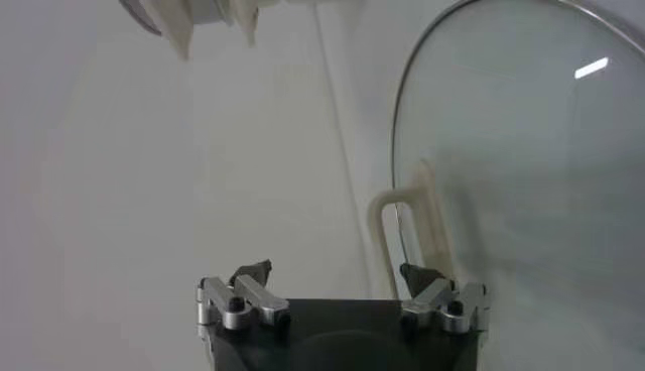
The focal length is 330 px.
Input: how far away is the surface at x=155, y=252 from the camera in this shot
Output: roughly 59.5cm
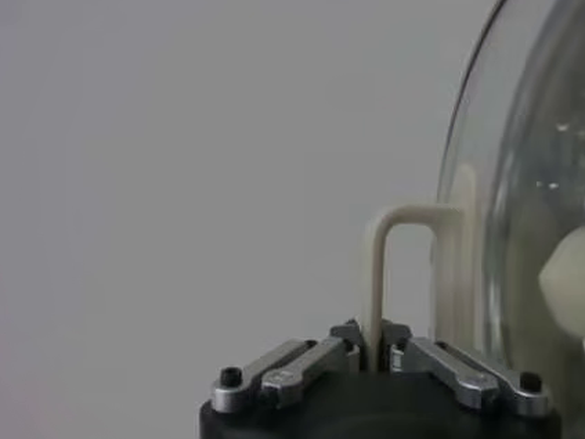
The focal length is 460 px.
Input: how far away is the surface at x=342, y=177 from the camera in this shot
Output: roughly 54.6cm
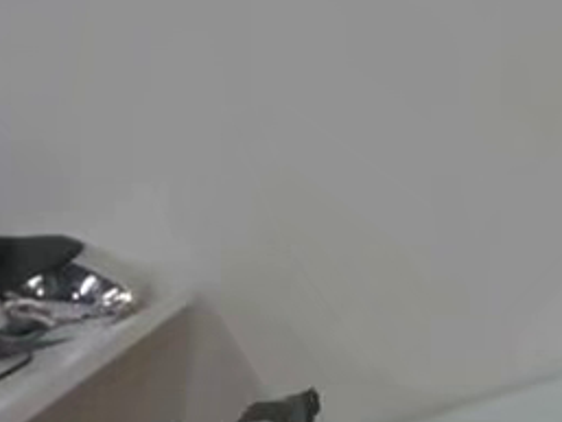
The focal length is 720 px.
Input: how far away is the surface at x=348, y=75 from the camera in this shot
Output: roughly 71.1cm
